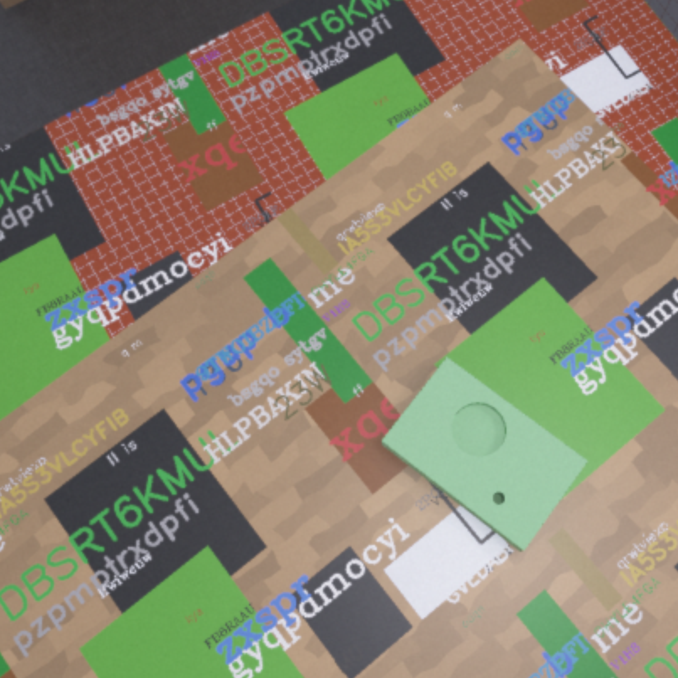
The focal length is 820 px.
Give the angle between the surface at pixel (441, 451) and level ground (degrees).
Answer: 0
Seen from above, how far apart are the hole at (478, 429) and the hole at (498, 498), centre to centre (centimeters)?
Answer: 4.5
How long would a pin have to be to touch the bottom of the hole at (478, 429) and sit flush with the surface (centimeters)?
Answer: 0.7
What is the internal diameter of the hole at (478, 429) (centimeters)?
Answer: 3.5
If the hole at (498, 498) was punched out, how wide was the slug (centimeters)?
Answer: 0.8
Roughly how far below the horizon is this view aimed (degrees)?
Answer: 74
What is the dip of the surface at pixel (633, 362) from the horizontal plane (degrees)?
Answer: 0
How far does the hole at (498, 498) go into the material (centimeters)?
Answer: 1.5
